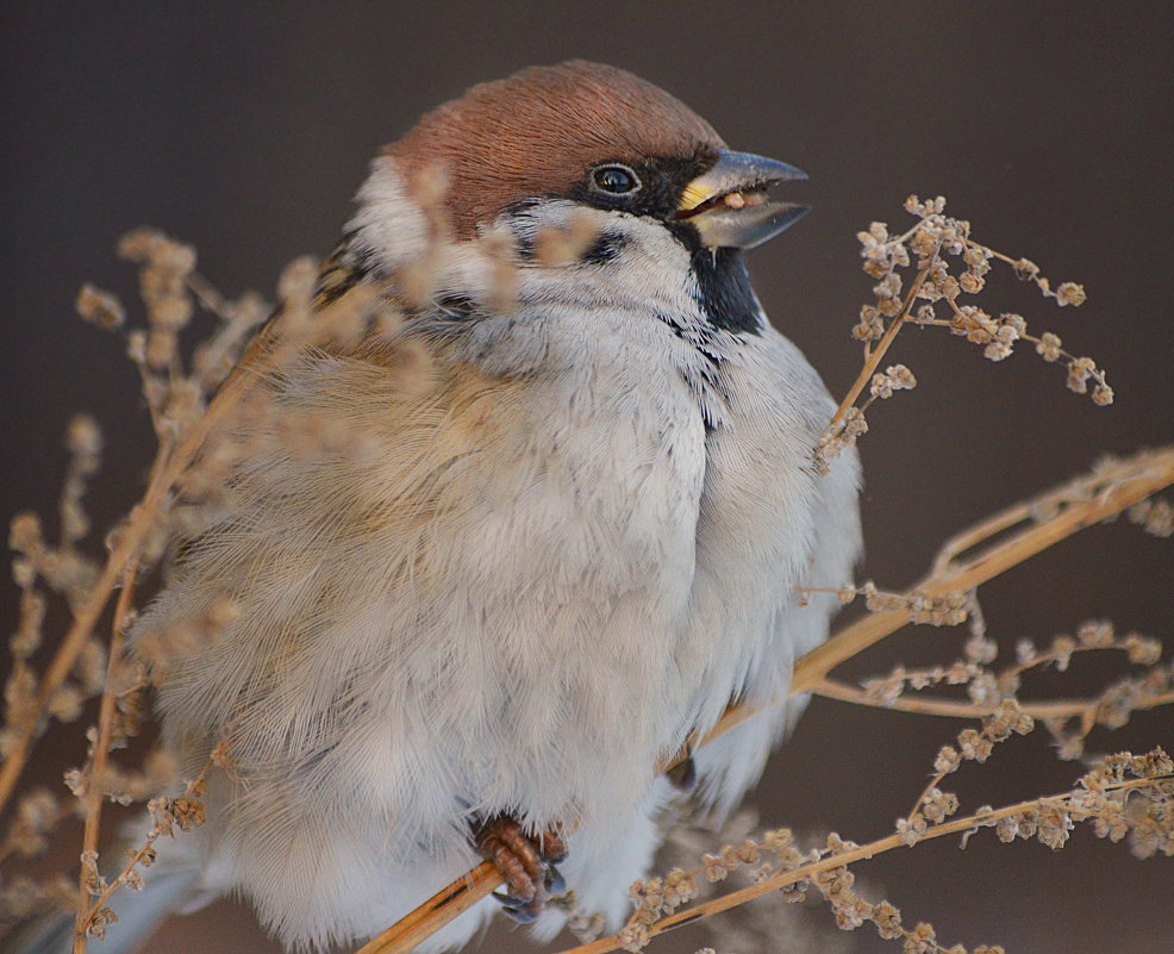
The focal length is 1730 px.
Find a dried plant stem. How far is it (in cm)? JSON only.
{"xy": [102, 749], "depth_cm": 12.7}
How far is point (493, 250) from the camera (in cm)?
15.6
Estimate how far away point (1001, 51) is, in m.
0.176
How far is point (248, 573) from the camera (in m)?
0.157
